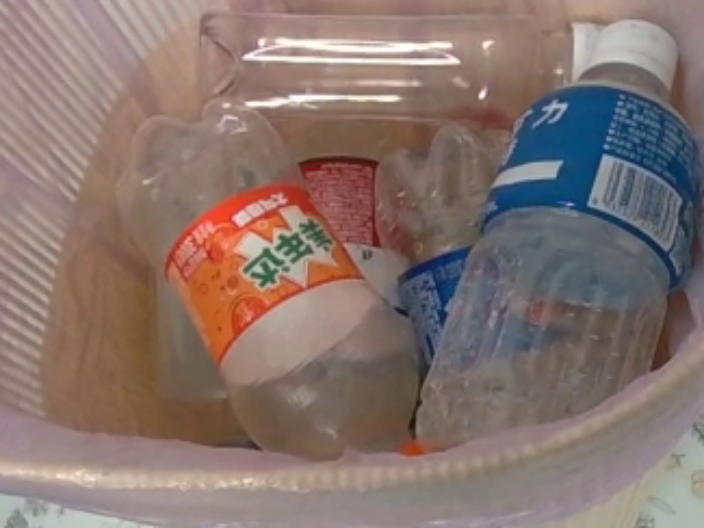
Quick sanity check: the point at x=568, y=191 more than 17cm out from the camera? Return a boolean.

true

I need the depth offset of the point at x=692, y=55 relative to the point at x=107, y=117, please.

-9.1cm

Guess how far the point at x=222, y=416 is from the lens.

34.7cm

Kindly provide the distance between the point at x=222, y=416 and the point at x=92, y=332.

6.0cm

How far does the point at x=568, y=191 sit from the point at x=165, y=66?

20.2cm

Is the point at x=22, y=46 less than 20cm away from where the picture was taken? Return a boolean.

false

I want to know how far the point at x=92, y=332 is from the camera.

33.3cm

